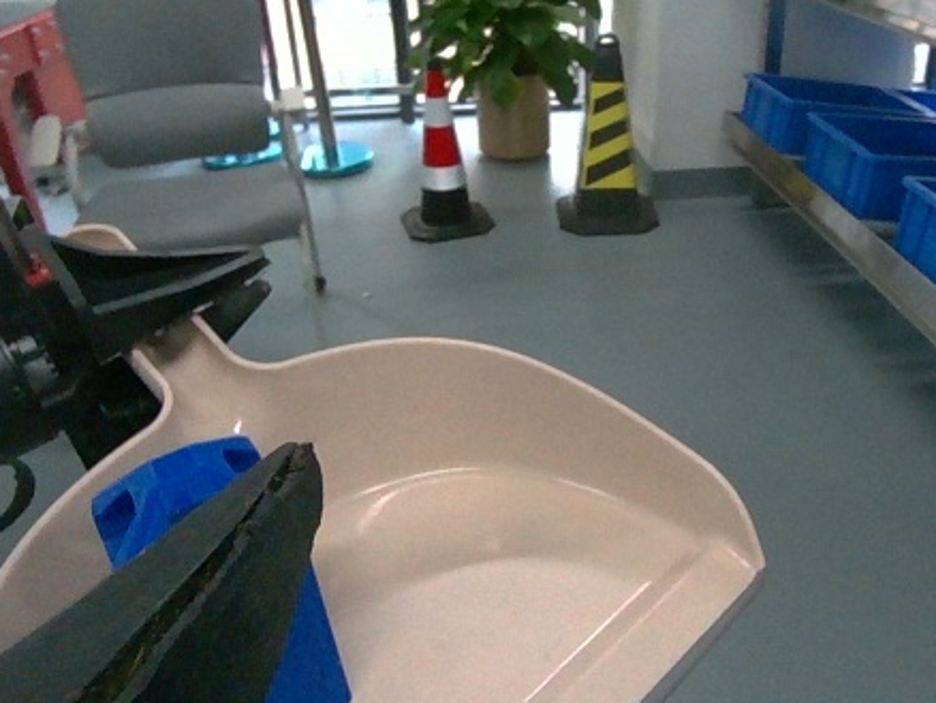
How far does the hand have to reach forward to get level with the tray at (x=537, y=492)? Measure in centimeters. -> 16.4
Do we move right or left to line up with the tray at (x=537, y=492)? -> left
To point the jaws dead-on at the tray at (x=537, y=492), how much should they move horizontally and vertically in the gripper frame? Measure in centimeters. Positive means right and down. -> [-3.2, 15.9]
